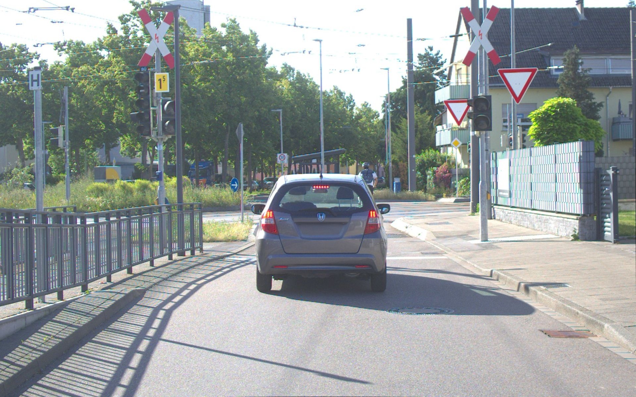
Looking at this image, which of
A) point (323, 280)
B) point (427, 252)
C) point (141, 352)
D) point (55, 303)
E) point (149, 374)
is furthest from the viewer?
point (427, 252)

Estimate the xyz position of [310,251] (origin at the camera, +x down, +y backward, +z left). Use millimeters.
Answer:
(681, -13661, 59)

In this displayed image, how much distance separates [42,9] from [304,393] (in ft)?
70.5

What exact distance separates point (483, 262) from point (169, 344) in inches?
387

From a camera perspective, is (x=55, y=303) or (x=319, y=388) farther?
(x=55, y=303)

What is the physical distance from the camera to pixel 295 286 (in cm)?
1371

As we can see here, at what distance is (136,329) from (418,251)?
12555 mm

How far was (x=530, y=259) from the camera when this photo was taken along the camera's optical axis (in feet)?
62.6

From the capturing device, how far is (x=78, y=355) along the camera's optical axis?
955 centimetres

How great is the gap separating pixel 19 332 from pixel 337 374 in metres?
2.91

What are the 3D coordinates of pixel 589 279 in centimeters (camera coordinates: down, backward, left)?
(111, -1494, -359)

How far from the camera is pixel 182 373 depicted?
8.80 meters

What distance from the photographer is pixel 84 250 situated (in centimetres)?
1342

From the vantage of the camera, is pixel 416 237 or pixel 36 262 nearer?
pixel 36 262

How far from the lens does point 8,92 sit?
3052 inches

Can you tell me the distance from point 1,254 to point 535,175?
1925 centimetres

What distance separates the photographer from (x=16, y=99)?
253ft

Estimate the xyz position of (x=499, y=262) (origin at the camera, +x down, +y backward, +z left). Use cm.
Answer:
(112, -1894, -305)

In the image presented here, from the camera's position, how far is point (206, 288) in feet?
49.2

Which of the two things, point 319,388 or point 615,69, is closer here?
point 319,388

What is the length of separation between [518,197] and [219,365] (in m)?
21.0

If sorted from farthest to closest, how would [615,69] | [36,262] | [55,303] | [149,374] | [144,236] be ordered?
[615,69] → [144,236] → [55,303] → [36,262] → [149,374]

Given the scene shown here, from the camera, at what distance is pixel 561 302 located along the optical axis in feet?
42.3
